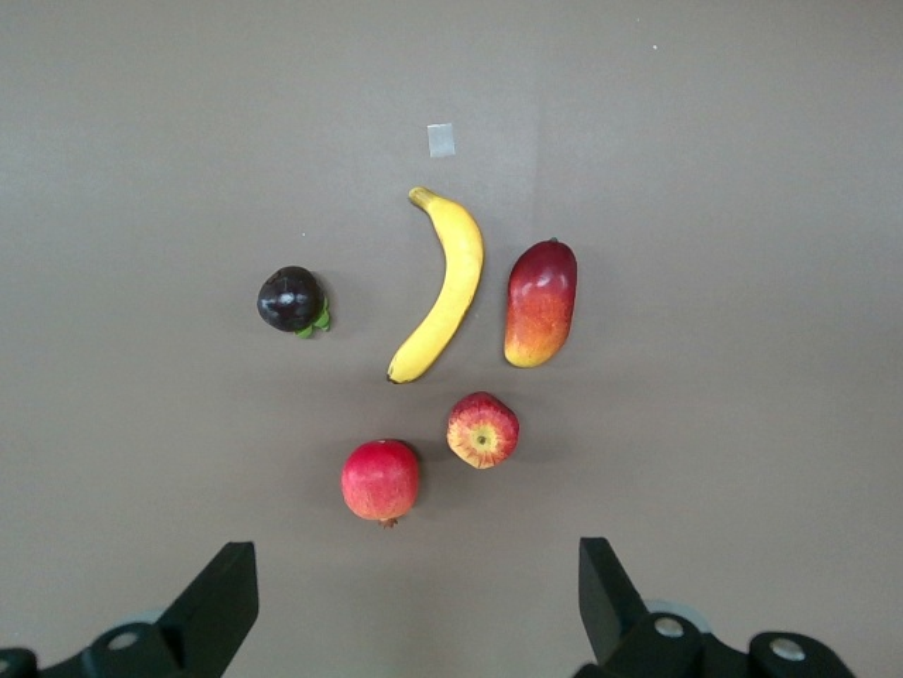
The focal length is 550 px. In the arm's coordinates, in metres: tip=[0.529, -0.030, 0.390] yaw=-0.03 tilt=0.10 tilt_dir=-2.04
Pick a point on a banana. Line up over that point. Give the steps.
Banana: pixel (446, 283)
Going straight down, the gripper lands at: (462, 336)
Error right in the picture ≈ -0.012 m
Error up in the picture ≈ 0.057 m
Picture right, in the arm's axes = (cos(yaw), sin(yaw)) = (cos(-0.03), sin(-0.03)) = (1.000, -0.030)
Picture up, in the arm's axes = (-sin(yaw), cos(yaw)) = (0.030, 1.000)
Move = error right × picture right + error up × picture up = -0.012 × (1.000, -0.030) + 0.057 × (0.030, 1.000) = (-0.010, 0.057) m
New position = tip + move = (0.529, -0.030) + (-0.010, 0.057) = (0.519, 0.027) m
Length of the move = √((-0.010)² + 0.057²) = 0.058 m
Lined up already (within 0.02 m)? 0.058 ≥ 0.02, so no
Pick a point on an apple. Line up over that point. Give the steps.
Apple: pixel (483, 428)
Going straight down, the gripper lands at: (462, 336)
Error right in the picture ≈ 0.020 m
Error up in the picture ≈ -0.076 m
Picture right, in the arm's axes = (cos(yaw), sin(yaw)) = (cos(-0.03), sin(-0.03)) = (1.000, -0.030)
Picture up, in the arm's axes = (-sin(yaw), cos(yaw)) = (0.030, 1.000)
Move = error right × picture right + error up × picture up = 0.020 × (1.000, -0.030) + (-0.076) × (0.030, 1.000) = (0.018, -0.077) m
New position = tip + move = (0.529, -0.030) + (0.018, -0.077) = (0.547, -0.107) m
Length of the move = √(0.018² + (-0.077)²) = 0.079 m
Lined up already (within 0.02 m)? 0.079 ≥ 0.02, so no
